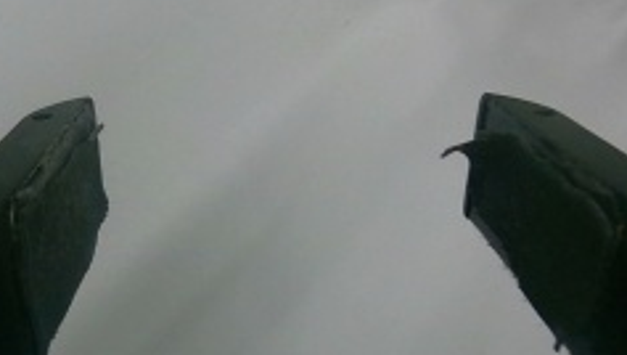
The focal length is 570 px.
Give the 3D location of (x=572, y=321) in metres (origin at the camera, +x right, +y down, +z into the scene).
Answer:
(0.035, 0.020, 0.084)

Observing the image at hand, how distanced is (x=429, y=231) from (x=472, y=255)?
0.054 feet

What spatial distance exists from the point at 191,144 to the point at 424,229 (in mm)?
83

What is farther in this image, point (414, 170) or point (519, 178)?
point (414, 170)

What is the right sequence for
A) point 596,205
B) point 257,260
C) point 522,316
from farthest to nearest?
point 522,316, point 257,260, point 596,205

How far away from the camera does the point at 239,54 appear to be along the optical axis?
20.0 centimetres

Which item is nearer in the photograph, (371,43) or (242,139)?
(242,139)

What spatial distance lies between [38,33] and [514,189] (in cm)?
15.4

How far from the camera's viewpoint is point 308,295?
0.177 metres

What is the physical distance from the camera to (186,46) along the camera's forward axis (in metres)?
0.194

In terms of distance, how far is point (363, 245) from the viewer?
0.190m

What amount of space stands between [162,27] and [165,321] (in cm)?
9.9

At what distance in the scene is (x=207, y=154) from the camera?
0.182 metres

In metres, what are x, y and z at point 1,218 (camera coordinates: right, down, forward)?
(-0.038, 0.005, 0.066)

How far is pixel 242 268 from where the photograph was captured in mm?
173

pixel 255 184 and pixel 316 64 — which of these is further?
pixel 316 64

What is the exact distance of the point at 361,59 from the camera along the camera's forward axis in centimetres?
21.7

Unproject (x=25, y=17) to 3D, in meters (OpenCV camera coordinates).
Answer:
(-0.095, -0.053, 0.177)

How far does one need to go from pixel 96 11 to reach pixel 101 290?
0.311 feet

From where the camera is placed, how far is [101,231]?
162 mm

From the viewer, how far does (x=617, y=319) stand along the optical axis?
80 mm

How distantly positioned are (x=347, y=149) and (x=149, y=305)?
0.277 ft

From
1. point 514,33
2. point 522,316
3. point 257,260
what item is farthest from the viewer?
point 514,33
